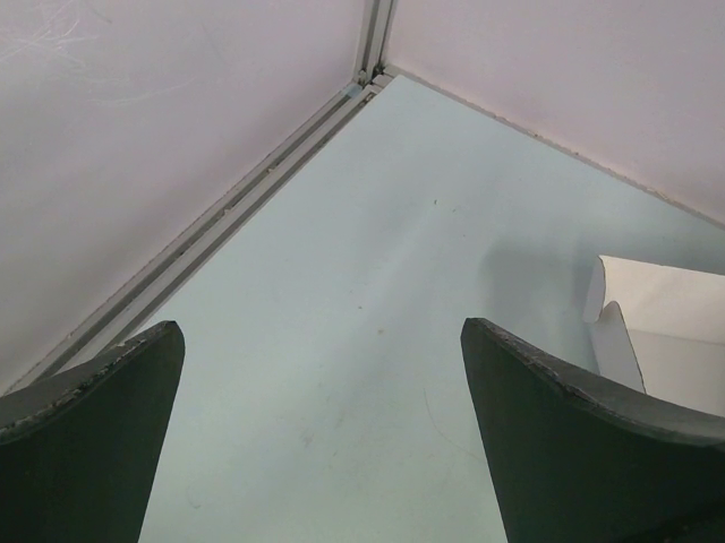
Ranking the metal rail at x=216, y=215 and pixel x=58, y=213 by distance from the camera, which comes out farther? The metal rail at x=216, y=215
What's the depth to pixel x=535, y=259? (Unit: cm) About 51.4 cm
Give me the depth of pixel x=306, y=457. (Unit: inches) About 14.4 in
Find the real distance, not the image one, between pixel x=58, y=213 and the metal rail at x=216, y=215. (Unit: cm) About 19.1 cm
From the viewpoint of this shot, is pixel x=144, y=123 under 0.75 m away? Yes
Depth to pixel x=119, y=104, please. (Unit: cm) About 35.3 cm
